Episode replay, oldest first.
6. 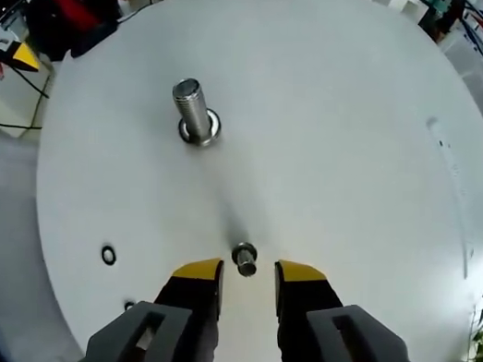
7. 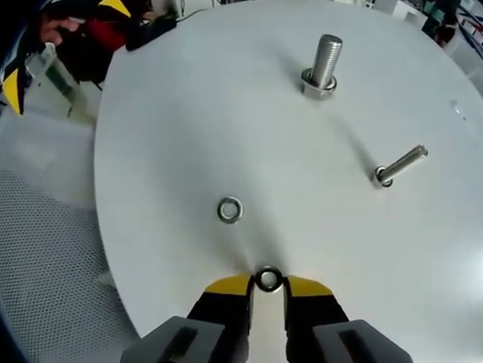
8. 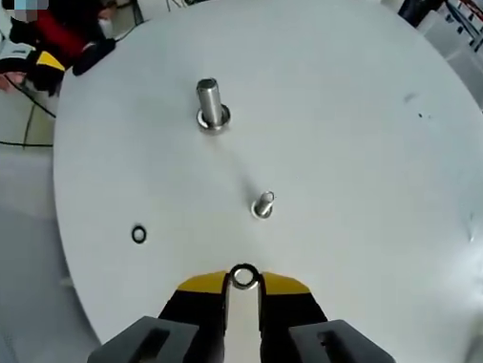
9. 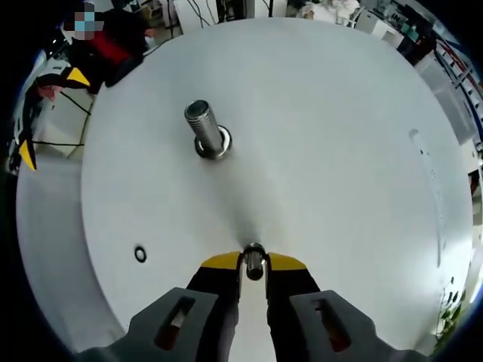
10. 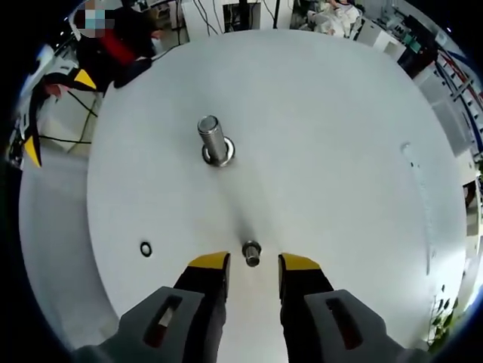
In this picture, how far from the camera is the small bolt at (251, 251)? 13.8 cm
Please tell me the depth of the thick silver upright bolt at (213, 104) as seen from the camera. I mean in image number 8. 17.5 cm
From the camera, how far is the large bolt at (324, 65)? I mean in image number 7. 12.6 cm
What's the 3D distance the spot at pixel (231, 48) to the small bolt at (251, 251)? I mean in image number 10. 37.9 cm
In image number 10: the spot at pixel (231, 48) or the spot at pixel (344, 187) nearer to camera the spot at pixel (344, 187)
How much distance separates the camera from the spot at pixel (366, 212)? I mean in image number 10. 16.5 cm
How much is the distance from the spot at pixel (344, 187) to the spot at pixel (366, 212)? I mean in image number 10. 4.8 cm
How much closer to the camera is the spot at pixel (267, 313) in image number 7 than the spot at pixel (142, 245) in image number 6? 4.1 cm
